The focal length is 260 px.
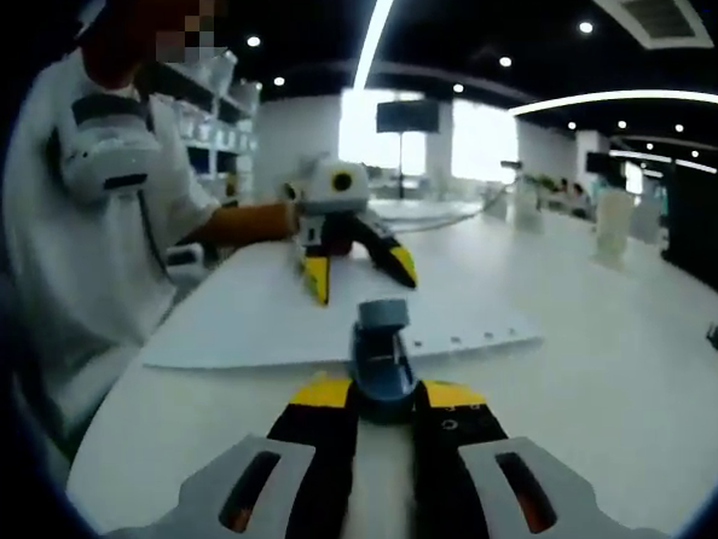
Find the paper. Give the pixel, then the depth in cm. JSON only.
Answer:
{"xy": [294, 324], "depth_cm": 19.5}

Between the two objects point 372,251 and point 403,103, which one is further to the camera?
point 403,103

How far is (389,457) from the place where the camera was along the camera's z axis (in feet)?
0.29

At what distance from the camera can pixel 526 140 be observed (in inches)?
168.61

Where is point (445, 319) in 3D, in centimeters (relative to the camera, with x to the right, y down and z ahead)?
(6.9, 4.1, 19.6)

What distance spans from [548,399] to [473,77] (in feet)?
17.09

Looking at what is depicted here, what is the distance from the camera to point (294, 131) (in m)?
4.18

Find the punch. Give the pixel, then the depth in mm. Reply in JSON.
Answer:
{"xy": [383, 367], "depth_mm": 118}

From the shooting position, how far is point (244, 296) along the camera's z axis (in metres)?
0.24

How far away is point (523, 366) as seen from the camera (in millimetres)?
132

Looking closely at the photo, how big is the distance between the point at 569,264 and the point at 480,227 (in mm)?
255

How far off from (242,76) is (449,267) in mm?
4631

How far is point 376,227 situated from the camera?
0.30m

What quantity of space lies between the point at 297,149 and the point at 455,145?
9.955 ft

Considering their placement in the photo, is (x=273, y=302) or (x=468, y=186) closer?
(x=273, y=302)

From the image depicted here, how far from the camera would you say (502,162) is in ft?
2.07

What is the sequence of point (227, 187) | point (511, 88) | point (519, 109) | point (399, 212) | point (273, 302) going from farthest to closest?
point (519, 109) → point (511, 88) → point (227, 187) → point (399, 212) → point (273, 302)

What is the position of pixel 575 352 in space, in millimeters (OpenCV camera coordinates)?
(157, 63, 131)

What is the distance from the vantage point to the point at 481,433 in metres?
0.06
